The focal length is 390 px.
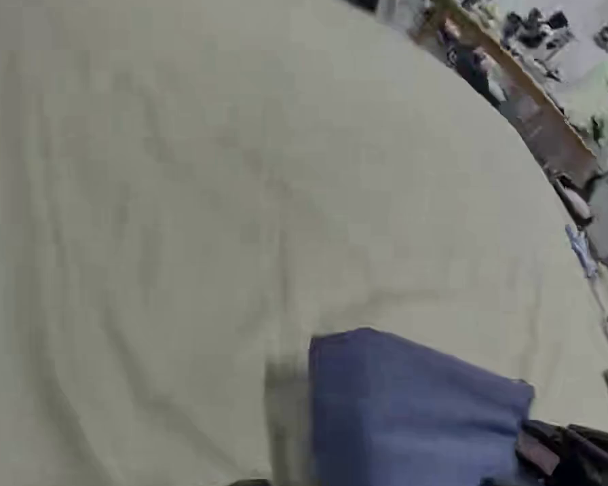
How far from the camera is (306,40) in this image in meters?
0.476

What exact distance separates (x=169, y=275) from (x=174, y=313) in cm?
1.9

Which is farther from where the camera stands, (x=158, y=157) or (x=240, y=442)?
(x=158, y=157)

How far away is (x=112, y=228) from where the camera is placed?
17.2 centimetres

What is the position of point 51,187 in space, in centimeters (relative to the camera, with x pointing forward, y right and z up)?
(16.5, -12.2, 3.1)

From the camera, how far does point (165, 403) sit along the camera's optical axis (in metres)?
0.138

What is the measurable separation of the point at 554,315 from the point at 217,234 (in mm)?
450

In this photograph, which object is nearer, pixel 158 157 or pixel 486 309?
pixel 158 157

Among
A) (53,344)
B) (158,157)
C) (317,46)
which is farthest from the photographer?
(317,46)

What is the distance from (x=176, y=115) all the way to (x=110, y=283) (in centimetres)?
13.4

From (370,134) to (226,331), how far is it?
289 mm

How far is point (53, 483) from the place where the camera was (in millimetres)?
97

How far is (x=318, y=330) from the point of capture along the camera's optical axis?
0.202m

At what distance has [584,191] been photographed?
3480 mm

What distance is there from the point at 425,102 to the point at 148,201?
55.7 centimetres

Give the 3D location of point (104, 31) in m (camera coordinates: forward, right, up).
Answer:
(0.259, -0.161, 0.171)

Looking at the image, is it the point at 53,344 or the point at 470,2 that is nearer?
the point at 53,344

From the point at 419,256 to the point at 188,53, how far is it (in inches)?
10.16

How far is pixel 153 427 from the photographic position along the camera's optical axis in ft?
0.424

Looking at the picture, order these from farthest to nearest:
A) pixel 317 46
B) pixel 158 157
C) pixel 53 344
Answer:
pixel 317 46
pixel 158 157
pixel 53 344

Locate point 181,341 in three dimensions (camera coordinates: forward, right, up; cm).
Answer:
(15.8, -5.3, -4.0)

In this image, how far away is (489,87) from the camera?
3845 mm

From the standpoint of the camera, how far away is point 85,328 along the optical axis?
0.452 ft
